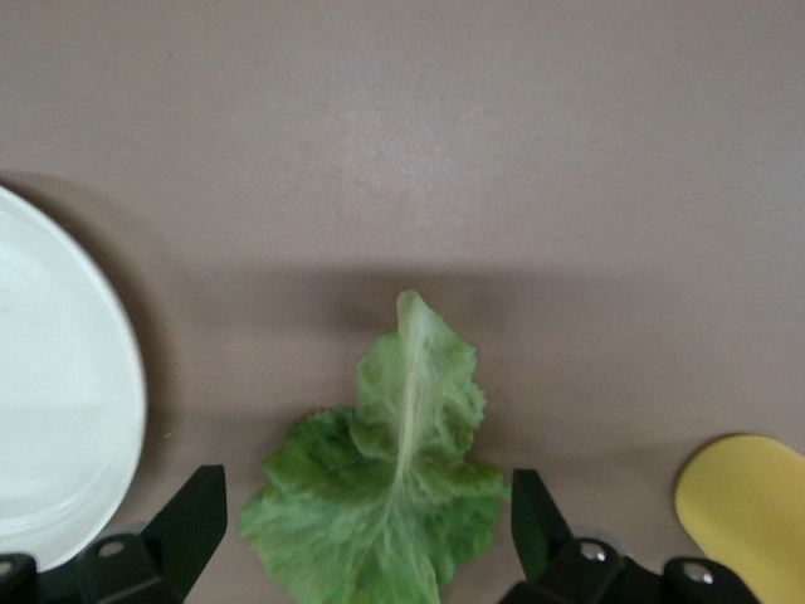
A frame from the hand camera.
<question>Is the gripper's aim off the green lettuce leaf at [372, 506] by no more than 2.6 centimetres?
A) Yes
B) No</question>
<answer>B</answer>
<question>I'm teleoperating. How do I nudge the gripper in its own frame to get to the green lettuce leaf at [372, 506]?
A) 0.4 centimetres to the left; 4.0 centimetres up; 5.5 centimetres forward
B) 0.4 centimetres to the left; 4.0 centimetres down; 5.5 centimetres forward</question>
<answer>B</answer>
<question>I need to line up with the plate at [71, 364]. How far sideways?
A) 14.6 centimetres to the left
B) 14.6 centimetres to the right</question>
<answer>A</answer>
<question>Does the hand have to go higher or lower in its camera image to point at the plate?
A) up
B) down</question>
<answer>A</answer>
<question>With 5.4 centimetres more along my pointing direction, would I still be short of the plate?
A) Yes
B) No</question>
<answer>A</answer>
